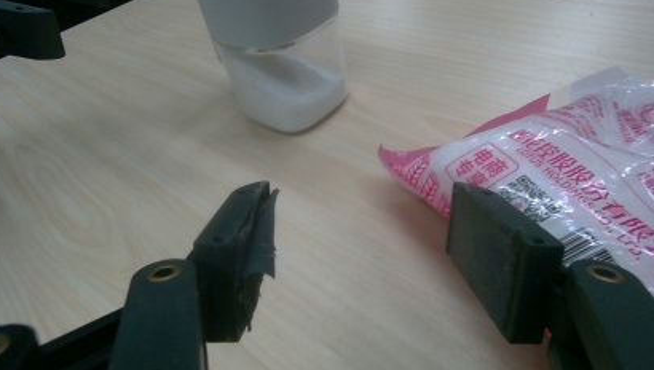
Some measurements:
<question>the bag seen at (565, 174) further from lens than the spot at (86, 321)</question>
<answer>Nope</answer>
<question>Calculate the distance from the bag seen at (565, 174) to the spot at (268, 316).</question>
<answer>138 mm</answer>
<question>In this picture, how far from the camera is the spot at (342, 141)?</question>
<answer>239 mm</answer>
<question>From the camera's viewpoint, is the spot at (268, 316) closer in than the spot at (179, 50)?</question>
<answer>Yep</answer>
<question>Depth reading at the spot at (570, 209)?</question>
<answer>120 mm</answer>
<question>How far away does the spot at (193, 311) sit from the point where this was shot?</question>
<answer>46 mm</answer>
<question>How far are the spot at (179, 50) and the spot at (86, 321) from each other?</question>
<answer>303 mm</answer>
